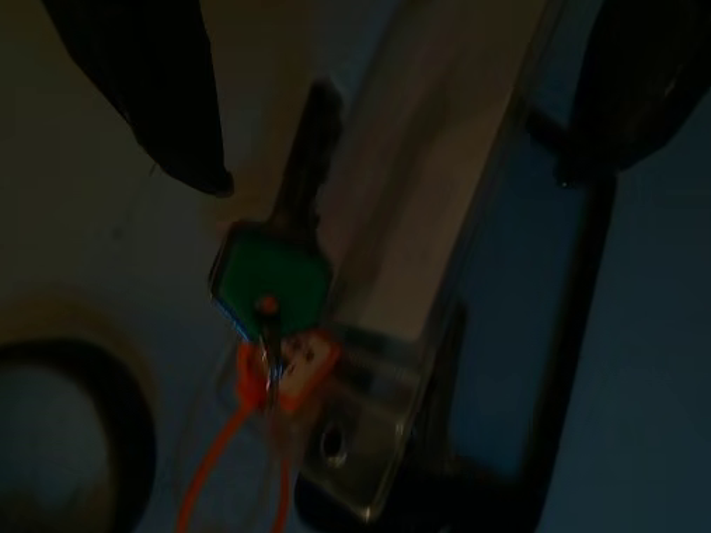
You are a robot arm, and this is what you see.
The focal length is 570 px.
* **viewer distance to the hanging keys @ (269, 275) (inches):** 4
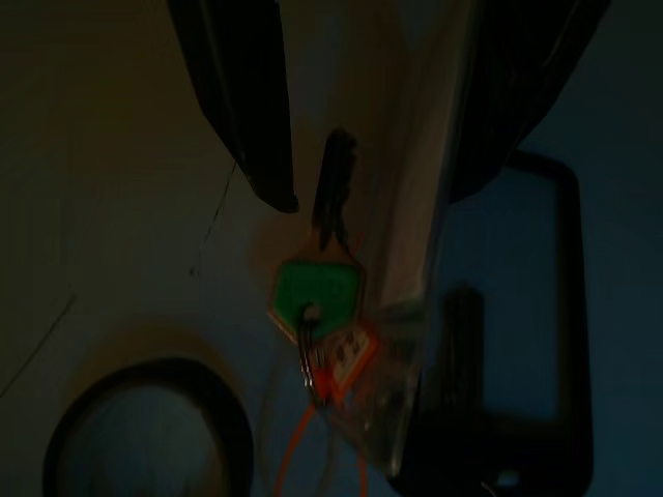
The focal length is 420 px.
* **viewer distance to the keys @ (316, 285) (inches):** 3
